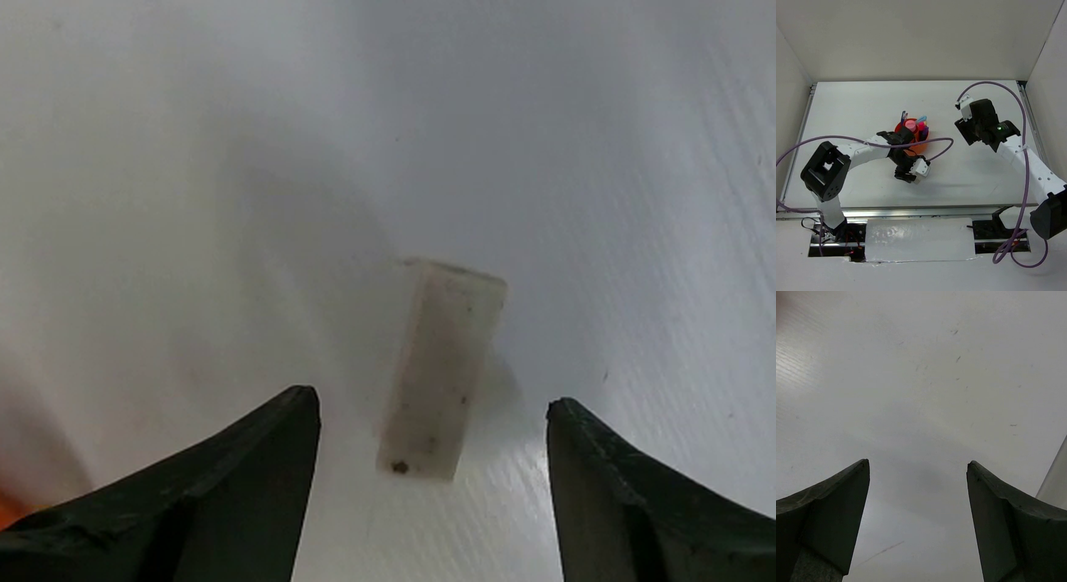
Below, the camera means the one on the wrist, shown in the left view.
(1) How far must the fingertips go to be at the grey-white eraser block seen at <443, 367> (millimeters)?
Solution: 15
